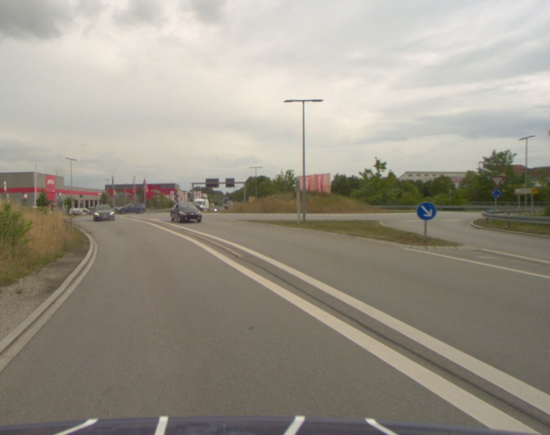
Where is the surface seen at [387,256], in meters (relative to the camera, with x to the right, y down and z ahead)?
(2.86, 1.09, 12.56)

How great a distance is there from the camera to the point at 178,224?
1112 inches

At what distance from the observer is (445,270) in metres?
10.3

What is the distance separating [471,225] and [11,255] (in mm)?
26445

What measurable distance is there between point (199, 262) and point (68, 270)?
3.69m

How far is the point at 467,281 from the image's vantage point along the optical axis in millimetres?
9107

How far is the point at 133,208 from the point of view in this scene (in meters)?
57.5

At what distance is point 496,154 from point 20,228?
246 feet

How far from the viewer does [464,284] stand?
29.2 ft

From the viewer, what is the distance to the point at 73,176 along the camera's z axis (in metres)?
50.6

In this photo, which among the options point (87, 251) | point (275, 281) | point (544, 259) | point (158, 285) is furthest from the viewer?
point (87, 251)

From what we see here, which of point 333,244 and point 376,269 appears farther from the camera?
point 333,244

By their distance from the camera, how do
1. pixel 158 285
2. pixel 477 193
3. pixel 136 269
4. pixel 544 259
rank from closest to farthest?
1. pixel 158 285
2. pixel 136 269
3. pixel 544 259
4. pixel 477 193

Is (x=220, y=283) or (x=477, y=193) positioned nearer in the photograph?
(x=220, y=283)

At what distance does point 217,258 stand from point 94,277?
409 cm

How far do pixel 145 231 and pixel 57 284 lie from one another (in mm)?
16206

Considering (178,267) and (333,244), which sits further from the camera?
(333,244)

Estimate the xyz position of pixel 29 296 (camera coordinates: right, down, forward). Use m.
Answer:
(-4.64, 1.52, 6.71)

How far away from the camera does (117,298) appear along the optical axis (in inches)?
278

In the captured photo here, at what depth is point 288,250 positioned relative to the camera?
14046 millimetres

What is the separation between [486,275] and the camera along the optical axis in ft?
32.0

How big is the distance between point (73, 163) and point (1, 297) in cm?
5059

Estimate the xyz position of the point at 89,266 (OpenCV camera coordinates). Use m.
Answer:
(-5.50, 1.46, 10.93)
